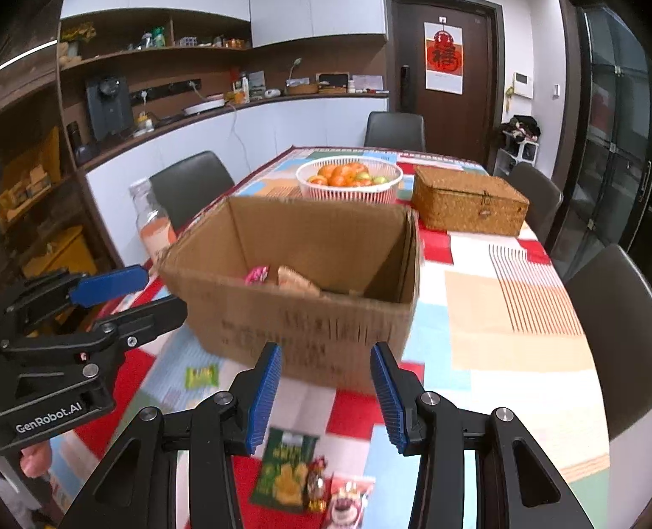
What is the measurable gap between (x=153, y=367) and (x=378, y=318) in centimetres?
31.1

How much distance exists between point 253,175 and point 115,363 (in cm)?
85.2

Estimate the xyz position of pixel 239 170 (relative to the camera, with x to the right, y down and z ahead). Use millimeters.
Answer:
(-552, -607, 1530)

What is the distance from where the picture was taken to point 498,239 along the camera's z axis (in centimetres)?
47.4

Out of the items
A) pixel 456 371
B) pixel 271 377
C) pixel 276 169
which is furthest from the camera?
pixel 276 169

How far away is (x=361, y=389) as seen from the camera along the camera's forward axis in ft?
0.781

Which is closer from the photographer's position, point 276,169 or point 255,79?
point 276,169

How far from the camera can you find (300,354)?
219mm

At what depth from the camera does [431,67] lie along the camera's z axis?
1605mm

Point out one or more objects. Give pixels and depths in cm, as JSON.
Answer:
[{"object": "box", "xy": [297, 279], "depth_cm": 34.8}, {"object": "green snack packet", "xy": [285, 470], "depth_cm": 18.2}]

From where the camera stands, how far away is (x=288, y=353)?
0.225 meters

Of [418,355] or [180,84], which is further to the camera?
[180,84]

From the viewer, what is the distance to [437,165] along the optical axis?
2.855 ft

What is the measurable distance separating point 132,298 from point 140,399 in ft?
0.719

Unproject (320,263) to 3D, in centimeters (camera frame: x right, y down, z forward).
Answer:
(-0.7, -0.2, 33.6)

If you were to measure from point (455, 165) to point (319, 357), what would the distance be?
96.2 centimetres

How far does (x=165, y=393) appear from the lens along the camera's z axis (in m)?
0.250

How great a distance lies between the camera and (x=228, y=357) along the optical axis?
0.281 meters
